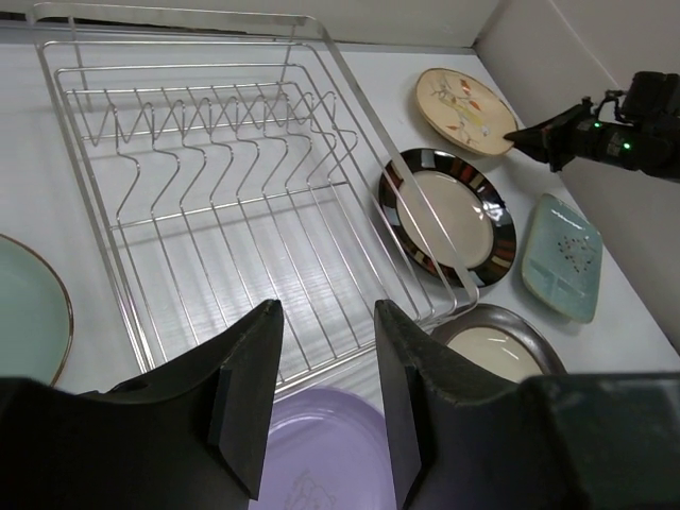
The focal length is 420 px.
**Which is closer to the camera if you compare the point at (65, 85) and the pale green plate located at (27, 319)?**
pale green plate located at (27, 319)

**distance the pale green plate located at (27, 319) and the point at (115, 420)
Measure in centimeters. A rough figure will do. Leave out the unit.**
38

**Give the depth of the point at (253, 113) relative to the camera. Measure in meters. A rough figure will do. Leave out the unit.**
0.55

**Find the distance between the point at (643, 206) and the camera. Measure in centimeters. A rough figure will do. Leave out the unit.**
70

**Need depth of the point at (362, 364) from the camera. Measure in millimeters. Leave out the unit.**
451

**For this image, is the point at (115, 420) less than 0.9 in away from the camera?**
no

